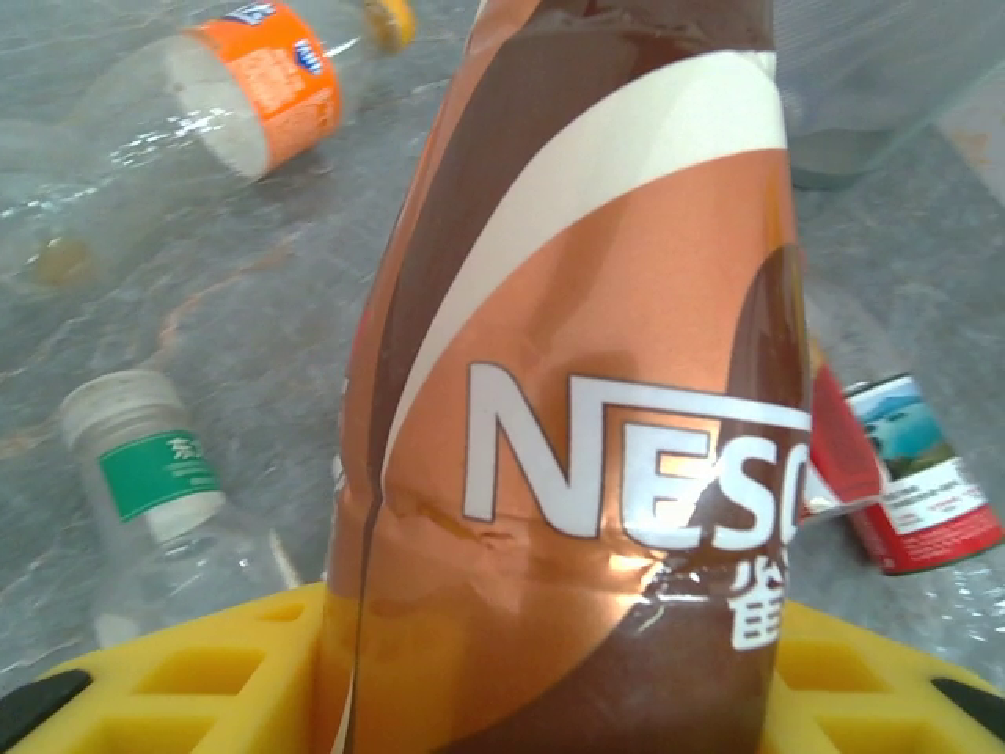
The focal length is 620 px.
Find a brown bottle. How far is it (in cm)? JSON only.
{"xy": [577, 428], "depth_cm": 5.4}
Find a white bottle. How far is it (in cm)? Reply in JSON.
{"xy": [193, 117], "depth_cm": 27.2}
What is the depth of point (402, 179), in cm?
36.1
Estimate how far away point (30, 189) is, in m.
0.236
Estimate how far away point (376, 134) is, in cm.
36.9
